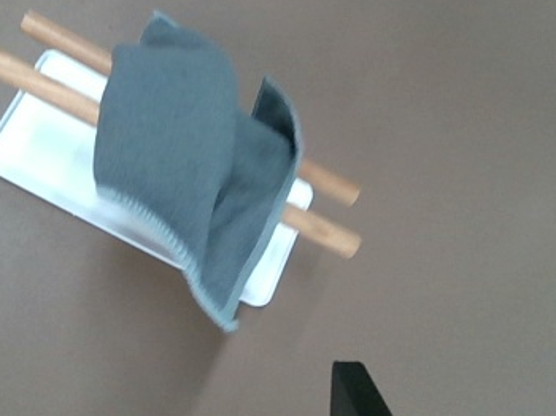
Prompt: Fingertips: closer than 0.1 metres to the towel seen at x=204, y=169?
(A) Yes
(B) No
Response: B

